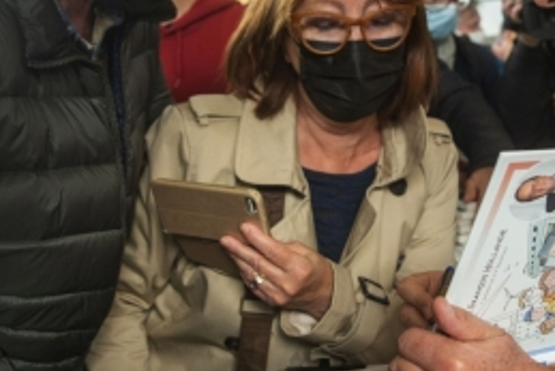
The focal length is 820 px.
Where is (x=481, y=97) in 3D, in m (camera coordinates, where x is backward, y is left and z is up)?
(-2.55, -0.65, 0.28)

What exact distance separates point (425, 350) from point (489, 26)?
10.5 m

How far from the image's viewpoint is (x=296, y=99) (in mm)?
1753

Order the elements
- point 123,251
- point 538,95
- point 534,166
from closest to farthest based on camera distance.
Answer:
point 534,166 → point 123,251 → point 538,95

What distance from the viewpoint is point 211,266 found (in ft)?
5.12

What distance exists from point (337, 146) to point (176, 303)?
0.46 metres

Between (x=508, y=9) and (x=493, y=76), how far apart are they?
0.30 m

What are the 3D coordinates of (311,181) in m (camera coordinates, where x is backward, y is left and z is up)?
(-1.71, -0.07, 0.01)

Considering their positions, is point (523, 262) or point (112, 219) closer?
point (523, 262)

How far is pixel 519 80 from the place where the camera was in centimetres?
277

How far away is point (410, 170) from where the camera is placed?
170 cm

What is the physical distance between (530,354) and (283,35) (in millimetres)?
911

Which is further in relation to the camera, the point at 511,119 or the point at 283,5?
the point at 511,119

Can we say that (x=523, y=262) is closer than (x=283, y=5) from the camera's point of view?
Yes

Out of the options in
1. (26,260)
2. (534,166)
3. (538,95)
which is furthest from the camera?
(538,95)

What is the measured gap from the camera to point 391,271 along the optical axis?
64.8 inches

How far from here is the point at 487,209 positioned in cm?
85

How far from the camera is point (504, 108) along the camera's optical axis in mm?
2812

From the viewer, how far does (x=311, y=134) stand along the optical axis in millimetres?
1754

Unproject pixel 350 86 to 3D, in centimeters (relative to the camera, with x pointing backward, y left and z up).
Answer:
(-164, -15, 20)

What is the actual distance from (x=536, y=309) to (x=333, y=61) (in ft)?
2.56

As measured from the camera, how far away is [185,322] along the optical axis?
1.63 metres

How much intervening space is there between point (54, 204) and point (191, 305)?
0.43m
